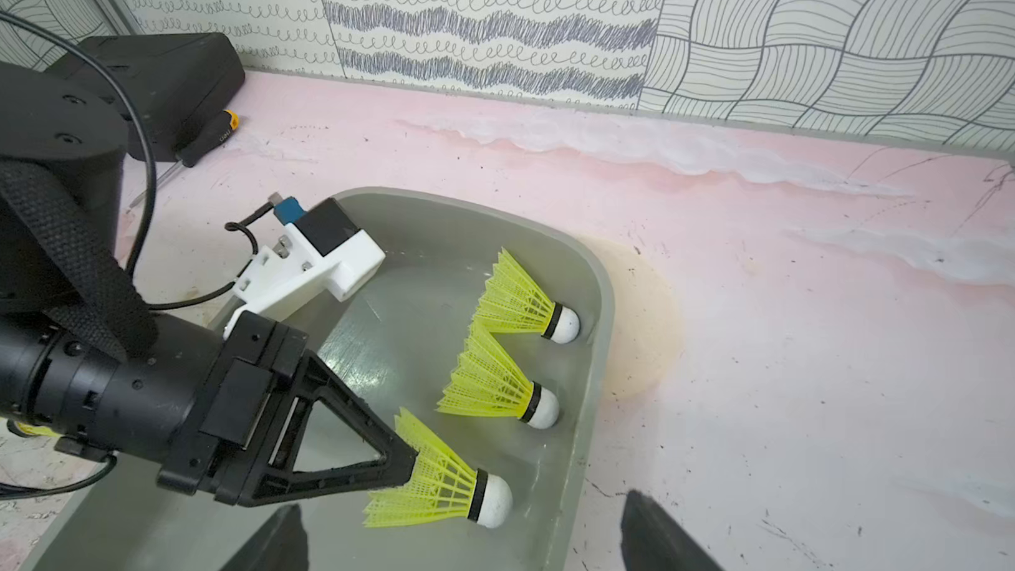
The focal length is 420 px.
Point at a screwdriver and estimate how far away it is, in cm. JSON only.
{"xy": [219, 128], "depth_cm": 51.4}
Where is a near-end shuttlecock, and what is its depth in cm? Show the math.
Pixel: (489, 388)
Endpoints: (456, 366), (558, 409)
Span in the image = √((558 − 456)² + (409 − 366)²) = 111 px
Physical span ≈ 7.5 cm
Distance from the camera = focal length × physical span ÷ span in the image = 420 × 7.5 ÷ 111 = 28.4 cm
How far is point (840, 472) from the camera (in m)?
0.26
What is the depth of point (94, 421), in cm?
16.0
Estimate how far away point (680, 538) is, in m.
0.08
